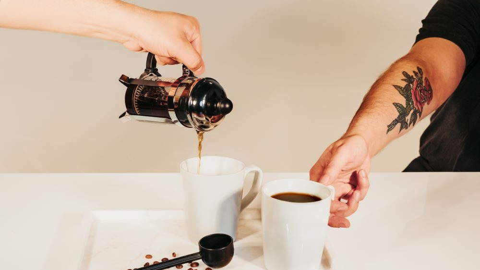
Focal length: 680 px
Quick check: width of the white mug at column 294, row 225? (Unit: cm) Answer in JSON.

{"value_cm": 8.0}

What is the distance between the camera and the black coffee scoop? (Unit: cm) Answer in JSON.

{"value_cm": 83.2}

